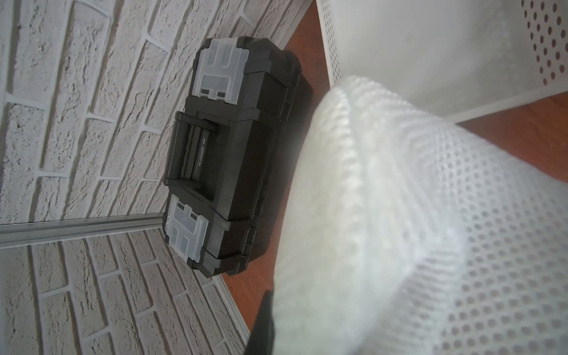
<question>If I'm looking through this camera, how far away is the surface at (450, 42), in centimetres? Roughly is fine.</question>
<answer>32</answer>
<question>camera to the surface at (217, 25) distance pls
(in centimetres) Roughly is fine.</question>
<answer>45</answer>
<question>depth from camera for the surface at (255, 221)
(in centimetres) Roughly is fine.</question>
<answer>42</answer>
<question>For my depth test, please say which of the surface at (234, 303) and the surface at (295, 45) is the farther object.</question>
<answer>surface at (234, 303)</answer>
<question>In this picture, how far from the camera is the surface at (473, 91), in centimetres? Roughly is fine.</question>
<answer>30</answer>
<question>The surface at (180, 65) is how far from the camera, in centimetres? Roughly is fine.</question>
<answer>47</answer>
